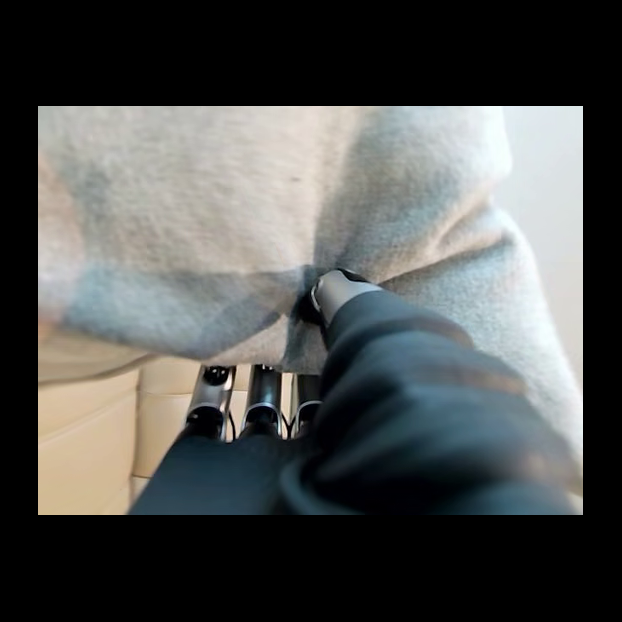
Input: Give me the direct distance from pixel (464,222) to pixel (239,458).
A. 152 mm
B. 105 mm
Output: B
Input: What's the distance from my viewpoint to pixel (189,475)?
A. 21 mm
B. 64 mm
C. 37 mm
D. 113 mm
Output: B
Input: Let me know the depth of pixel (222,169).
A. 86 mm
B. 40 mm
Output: A
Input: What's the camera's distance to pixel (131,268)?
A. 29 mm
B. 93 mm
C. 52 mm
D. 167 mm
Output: B
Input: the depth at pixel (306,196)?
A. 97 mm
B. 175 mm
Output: A
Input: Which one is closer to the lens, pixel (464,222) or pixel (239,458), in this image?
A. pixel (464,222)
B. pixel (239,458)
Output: B
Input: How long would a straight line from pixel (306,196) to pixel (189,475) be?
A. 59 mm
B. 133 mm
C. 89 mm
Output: C
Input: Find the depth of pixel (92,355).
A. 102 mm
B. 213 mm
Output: A
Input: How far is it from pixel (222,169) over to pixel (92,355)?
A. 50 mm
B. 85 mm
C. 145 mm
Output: B
